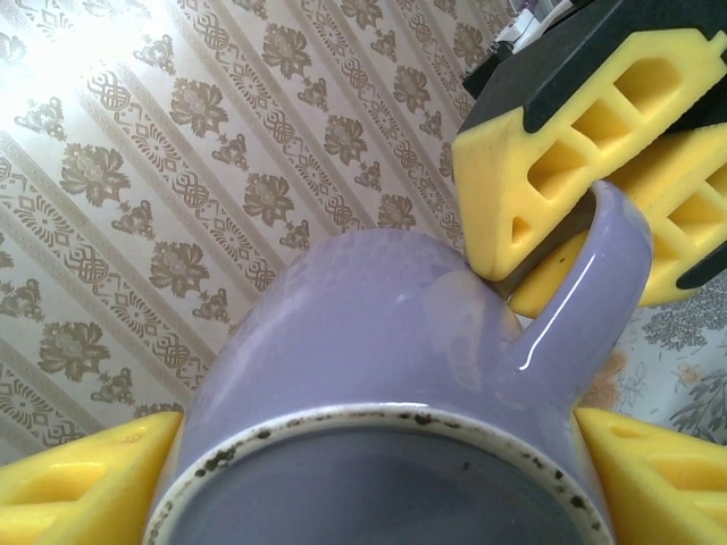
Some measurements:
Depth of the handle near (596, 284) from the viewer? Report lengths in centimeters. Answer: 8.0
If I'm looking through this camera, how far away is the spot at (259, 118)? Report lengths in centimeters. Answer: 56.7
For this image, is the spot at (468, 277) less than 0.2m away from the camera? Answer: yes
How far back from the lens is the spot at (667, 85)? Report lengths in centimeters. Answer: 8.8
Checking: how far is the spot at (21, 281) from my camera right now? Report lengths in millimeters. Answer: 462
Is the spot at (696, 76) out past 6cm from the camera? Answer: yes
